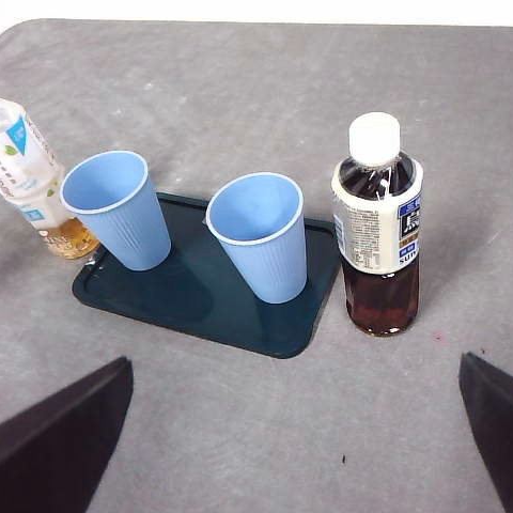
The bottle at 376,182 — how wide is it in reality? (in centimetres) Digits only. 5.8
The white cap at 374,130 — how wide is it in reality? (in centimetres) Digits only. 3.0
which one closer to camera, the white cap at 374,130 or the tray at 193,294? white cap
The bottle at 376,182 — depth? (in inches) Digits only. 11.9
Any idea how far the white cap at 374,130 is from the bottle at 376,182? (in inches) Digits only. 1.3
